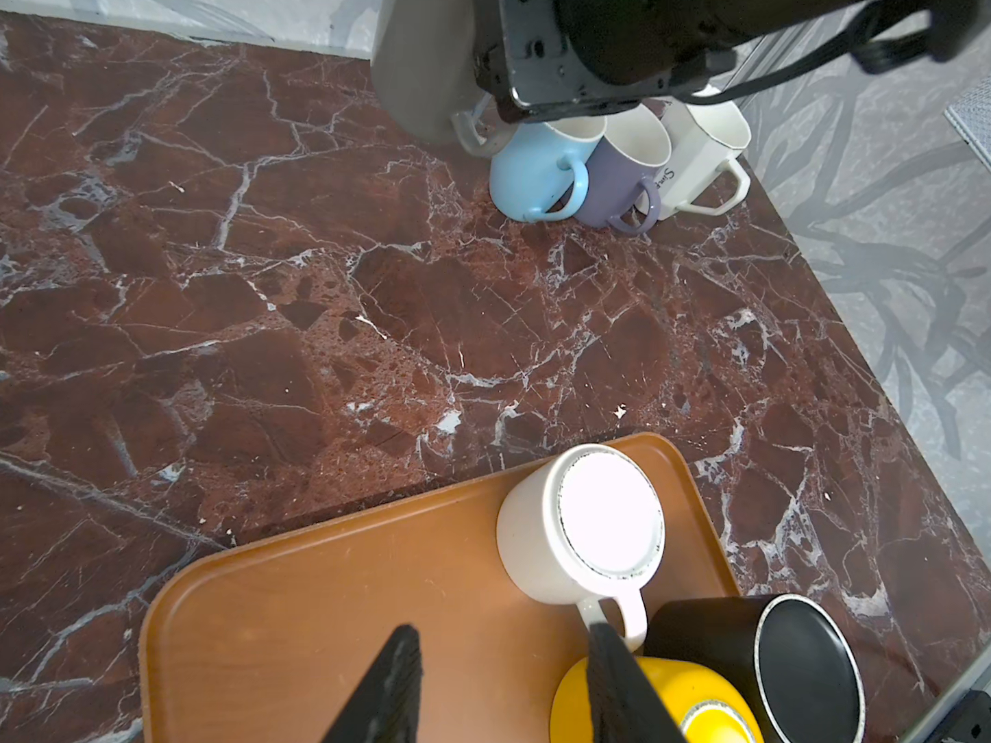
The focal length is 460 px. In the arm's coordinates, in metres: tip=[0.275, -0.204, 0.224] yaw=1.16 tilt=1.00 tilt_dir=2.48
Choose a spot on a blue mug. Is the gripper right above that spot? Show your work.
Blue mug: pixel (532, 170)
Spot straight below the gripper: (367, 653)
Error right in the image ≈ 0.084 m
Error up in the image ≈ 0.336 m
Image right, in the arm's axes = (cos(yaw), sin(yaw)) = (cos(1.16), sin(1.16)) = (0.399, 0.917)
Image up, in the arm's axes = (-sin(yaw), cos(yaw)) = (-0.917, 0.399)
Move = error right × image right + error up × image up = 0.084 × (0.399, 0.917) + 0.336 × (-0.917, 0.399) = (-0.275, 0.211) m
New position = tip + move = (0.275, -0.204) + (-0.275, 0.211) = (0.000, 0.007) m
Length of the move = √((-0.275)² + 0.211²) = 0.347 m
Lined up (within 0.02 m)? 0.347 ≥ 0.02, so no
